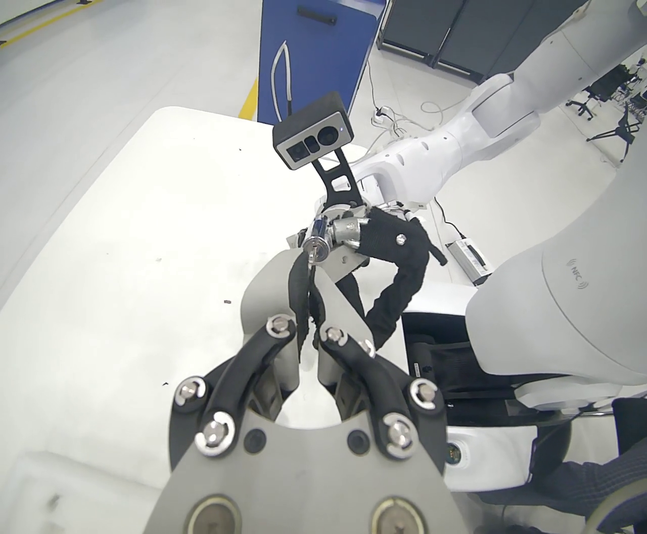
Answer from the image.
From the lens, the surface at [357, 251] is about 0.17 m away.
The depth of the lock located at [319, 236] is 0.15 m.
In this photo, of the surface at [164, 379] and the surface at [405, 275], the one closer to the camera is the surface at [405, 275].
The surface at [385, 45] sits 3.17 m from the camera.
